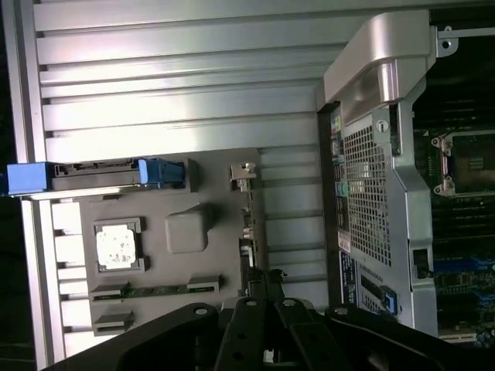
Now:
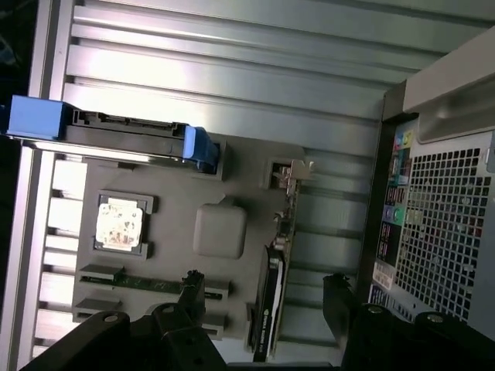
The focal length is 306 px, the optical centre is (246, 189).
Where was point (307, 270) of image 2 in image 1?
[285, 251]
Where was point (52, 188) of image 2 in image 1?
[54, 229]
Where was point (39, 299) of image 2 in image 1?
[63, 325]
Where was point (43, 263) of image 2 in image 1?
[60, 293]
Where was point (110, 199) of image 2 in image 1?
[104, 228]
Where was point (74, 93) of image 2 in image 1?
[55, 146]
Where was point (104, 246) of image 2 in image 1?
[107, 267]
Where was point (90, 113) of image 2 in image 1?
[67, 165]
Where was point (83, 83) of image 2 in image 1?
[61, 135]
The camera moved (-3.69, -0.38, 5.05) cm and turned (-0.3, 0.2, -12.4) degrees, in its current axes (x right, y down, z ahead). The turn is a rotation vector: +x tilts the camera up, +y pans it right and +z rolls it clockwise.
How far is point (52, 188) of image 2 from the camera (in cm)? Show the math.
Match in image 1: (54, 229)
Lens distortion: small
Corrected for the turn = (54, 229) rotated by (0.3, -0.2, 12.4) degrees = (49, 185)
Parallax in x = 49 - 52 = -3 px, too small to triangulate
Depth by eye ≈ 32.0 cm
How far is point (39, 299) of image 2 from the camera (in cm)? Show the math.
Match in image 1: (63, 325)
Lens distortion: small
Corrected for the turn = (63, 325) rotated by (0.3, -0.2, 12.4) degrees = (37, 281)
Parallax in y = 281 - 299 = -18 px
Pixels from centre = 281 - 189 = 92 px
Depth = (focal length × move down - pixels from centre × move ahead) / parallax = (306 × (-0.38) - 92 × 5.05) / (-18) = (-116.28 - 464.6) / (-18) = -580.88 / (-18) = 32.3 cm
